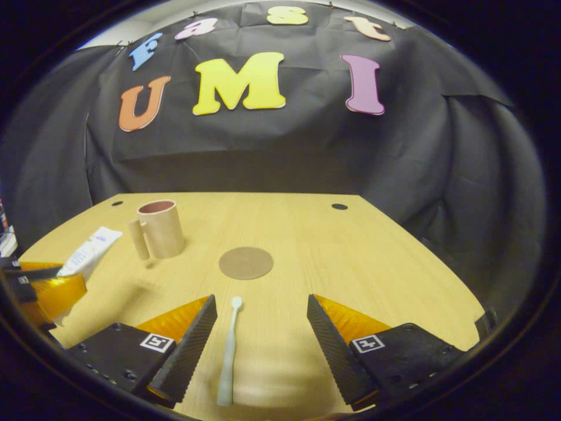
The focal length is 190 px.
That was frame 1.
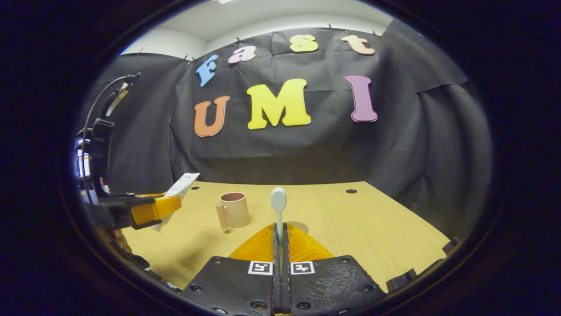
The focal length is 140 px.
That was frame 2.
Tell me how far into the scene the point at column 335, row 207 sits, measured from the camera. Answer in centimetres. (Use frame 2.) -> 43 cm
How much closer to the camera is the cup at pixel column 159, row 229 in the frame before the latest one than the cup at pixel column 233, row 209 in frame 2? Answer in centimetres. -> 7 cm
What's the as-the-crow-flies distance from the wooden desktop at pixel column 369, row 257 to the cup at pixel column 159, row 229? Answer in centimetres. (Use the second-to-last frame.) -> 37 cm
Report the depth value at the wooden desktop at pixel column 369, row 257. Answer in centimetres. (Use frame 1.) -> 31 cm
